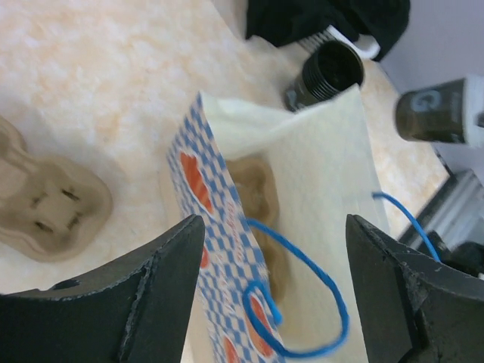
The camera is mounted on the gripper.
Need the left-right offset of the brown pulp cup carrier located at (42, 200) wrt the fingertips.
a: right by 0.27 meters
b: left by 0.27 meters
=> b
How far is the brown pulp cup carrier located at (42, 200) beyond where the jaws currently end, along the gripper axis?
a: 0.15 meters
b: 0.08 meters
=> a
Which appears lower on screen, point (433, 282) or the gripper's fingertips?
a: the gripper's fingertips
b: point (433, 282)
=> b
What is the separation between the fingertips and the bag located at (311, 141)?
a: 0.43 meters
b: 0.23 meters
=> b
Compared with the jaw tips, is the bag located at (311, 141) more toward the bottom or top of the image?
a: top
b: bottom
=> a
